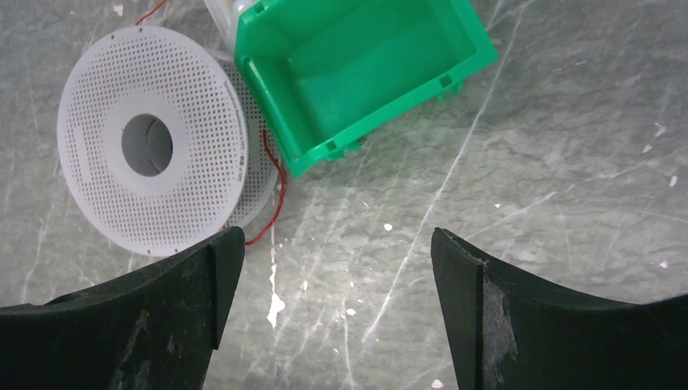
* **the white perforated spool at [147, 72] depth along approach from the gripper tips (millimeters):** 187
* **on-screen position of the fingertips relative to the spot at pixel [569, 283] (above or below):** above
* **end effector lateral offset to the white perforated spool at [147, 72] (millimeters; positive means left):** 168
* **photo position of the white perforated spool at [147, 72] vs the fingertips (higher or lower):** higher
